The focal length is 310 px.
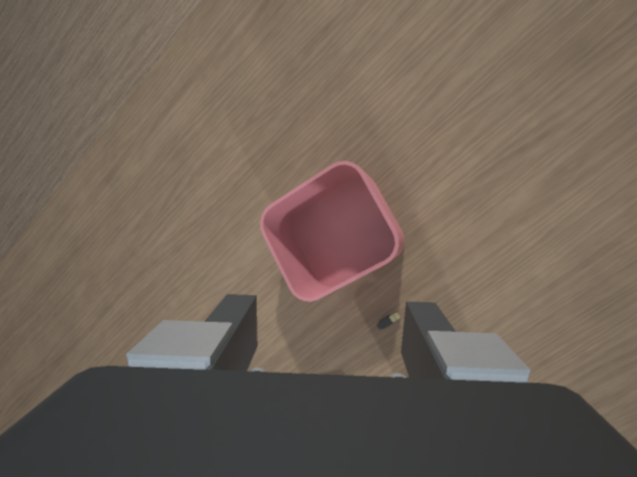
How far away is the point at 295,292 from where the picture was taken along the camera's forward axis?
0.358 meters

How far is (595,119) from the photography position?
0.323 m

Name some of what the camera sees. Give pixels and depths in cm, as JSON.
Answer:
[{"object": "bin", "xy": [330, 231], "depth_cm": 42.5}, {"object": "plug", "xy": [388, 320], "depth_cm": 39.0}]

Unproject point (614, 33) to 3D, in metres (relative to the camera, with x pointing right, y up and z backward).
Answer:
(0.320, 0.221, -0.316)

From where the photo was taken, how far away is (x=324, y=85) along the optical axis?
42.9cm

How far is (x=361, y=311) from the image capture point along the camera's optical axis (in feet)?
1.362

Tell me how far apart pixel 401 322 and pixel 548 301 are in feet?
0.555

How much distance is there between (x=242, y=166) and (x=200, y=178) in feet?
0.254

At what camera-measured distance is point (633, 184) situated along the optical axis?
312 mm

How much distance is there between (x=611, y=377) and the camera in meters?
0.320

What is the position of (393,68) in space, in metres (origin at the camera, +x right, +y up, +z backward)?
(0.099, 0.221, -0.397)

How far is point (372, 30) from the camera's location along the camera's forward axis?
405 millimetres

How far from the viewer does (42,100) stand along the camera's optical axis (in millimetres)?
2058

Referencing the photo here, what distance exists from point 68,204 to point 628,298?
85.7cm

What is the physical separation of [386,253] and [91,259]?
1.751 feet
